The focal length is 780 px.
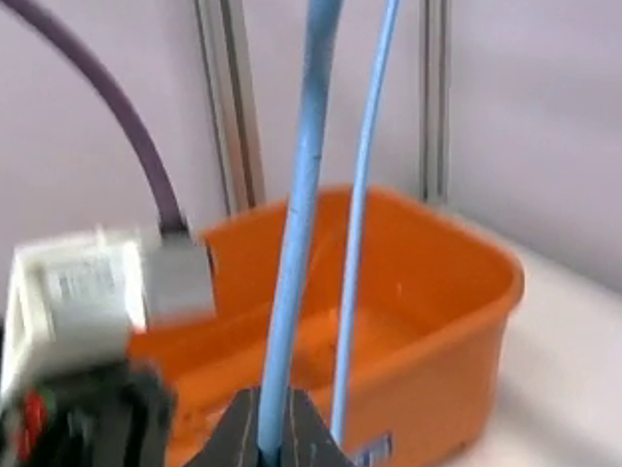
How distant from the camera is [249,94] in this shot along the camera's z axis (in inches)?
30.90

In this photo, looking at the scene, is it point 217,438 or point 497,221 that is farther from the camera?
point 497,221

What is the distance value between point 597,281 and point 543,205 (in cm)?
11.2

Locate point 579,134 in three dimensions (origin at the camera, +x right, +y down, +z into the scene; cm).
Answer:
(29.7, -10.8, 89.0)

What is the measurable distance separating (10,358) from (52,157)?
0.60 metres

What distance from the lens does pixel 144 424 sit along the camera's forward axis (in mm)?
256

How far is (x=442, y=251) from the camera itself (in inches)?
28.65

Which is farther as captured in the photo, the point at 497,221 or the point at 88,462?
the point at 497,221

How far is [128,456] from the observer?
25.3 cm

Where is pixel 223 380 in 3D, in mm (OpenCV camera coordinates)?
(-90, 151, 782)

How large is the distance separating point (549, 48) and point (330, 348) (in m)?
0.41

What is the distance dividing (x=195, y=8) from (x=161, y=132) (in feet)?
0.43

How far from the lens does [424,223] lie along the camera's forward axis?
2.418 feet

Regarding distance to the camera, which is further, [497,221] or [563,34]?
[497,221]

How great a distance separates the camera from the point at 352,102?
1.01m

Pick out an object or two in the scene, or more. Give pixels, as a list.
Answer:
- blue hanger [305, 191]

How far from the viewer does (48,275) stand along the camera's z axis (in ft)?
0.74

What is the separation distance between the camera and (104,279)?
0.768 ft
